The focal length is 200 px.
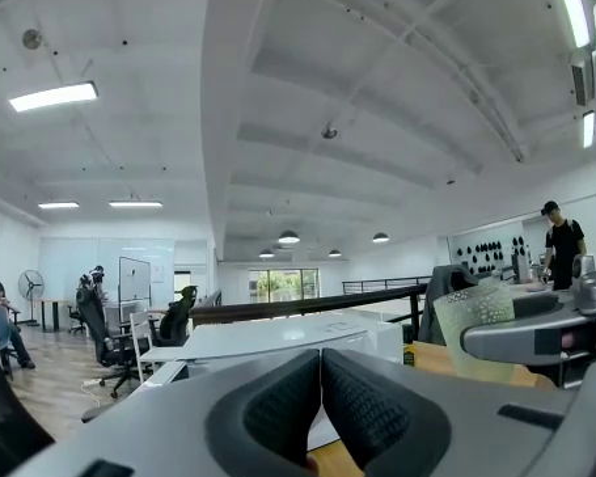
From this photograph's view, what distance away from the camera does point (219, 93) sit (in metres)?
1.055

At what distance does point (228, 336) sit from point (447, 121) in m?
4.775

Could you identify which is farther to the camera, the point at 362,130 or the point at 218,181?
the point at 362,130

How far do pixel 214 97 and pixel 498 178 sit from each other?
7267 mm

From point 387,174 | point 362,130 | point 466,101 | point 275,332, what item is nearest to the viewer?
point 275,332

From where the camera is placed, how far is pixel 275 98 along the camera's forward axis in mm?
2953

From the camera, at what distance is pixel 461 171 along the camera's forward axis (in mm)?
4646

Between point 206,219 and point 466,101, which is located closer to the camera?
point 466,101

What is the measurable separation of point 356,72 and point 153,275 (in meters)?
6.821

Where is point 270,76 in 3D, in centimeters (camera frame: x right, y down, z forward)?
(-42.2, -222.1, 234.3)

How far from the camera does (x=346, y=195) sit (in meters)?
6.094

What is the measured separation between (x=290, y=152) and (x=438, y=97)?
3.136 m

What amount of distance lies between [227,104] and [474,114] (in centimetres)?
436.8

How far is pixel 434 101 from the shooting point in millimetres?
2625

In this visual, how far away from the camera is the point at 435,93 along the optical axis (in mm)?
2461

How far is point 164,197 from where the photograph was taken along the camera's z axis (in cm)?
563.4

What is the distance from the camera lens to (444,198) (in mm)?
5673

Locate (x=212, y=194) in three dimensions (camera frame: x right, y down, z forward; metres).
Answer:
(-1.088, -0.564, 2.456)

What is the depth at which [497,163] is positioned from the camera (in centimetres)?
396.3

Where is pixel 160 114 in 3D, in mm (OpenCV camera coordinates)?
(-2449, -2190, 2898)

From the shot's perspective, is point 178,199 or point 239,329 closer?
point 239,329

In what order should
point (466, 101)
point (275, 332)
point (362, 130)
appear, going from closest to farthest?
point (275, 332) < point (466, 101) < point (362, 130)

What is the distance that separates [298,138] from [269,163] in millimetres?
1037
